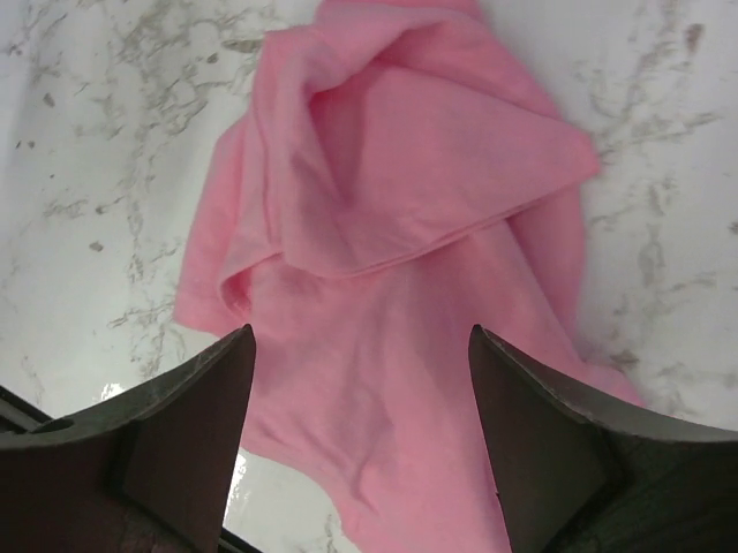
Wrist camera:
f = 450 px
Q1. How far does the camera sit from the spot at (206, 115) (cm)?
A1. Around 27.9 cm.

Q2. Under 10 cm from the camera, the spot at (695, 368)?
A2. No

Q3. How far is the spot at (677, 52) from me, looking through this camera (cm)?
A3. Maybe 21.8 cm.

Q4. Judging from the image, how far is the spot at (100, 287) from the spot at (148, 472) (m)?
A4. Best guess: 0.279 m.

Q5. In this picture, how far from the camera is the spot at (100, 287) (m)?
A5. The camera is 0.312 m from the spot at (100, 287).

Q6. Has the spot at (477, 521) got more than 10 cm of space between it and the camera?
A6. Yes

